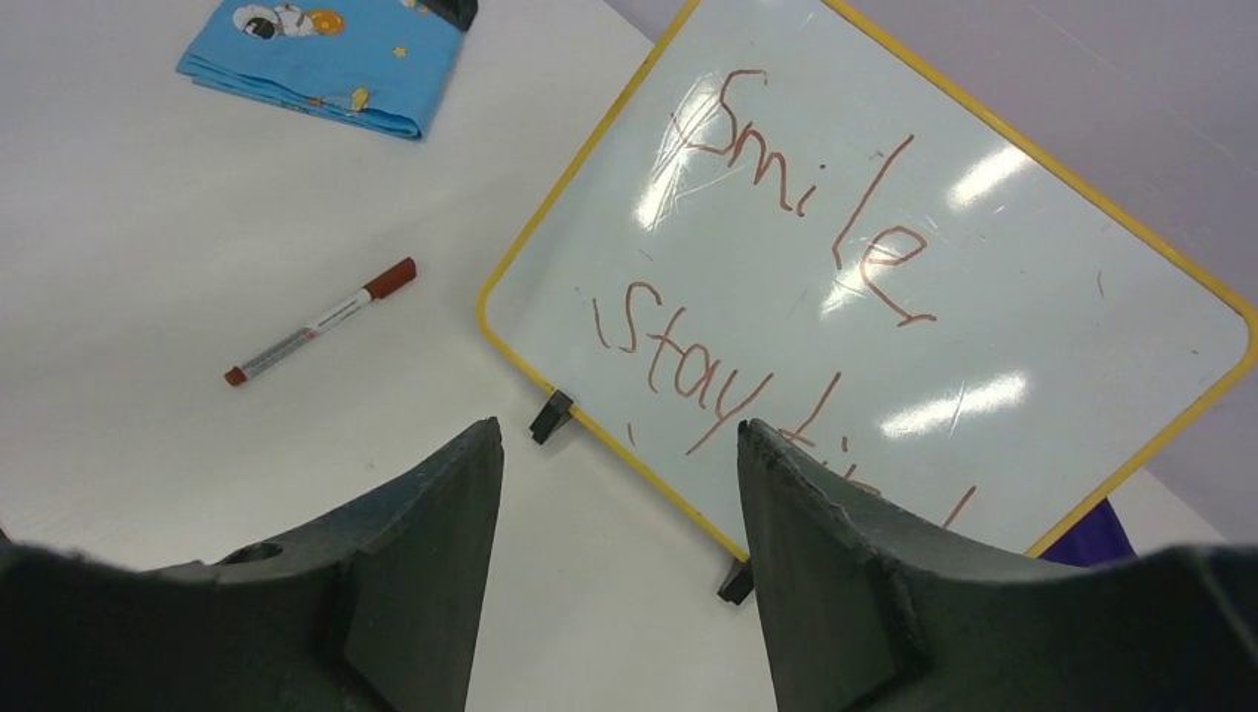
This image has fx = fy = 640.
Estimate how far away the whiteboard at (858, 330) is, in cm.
35.7
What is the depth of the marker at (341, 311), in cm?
39.9
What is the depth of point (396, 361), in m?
0.412
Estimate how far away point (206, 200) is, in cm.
42.7
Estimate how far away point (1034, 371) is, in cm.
34.1
